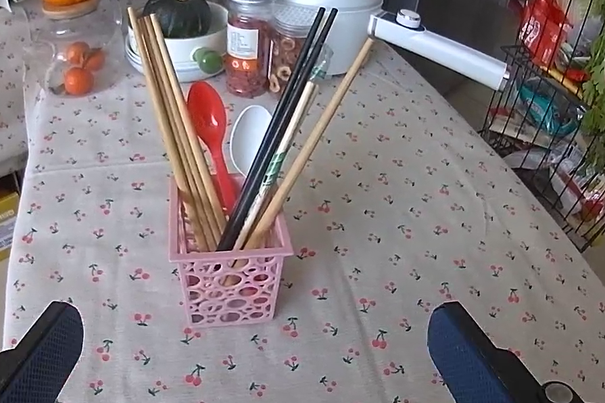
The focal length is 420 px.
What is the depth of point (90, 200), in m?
0.40
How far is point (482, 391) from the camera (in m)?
0.07
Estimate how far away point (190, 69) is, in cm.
54.0
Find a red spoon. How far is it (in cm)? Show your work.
Location: (204, 103)
Opposite edges: (198, 81), (235, 200)
Size in pixels = √((235 - 198)² + (200 - 81)²) = 125 px
Actual size ≈ 8.9 cm
Depth = focal length · actual size / size in pixels = 420 · 8.9 / 125 = 29.9 cm
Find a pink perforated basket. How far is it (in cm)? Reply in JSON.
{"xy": [227, 287], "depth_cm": 28.1}
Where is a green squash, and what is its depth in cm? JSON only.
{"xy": [182, 12], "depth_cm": 52.9}
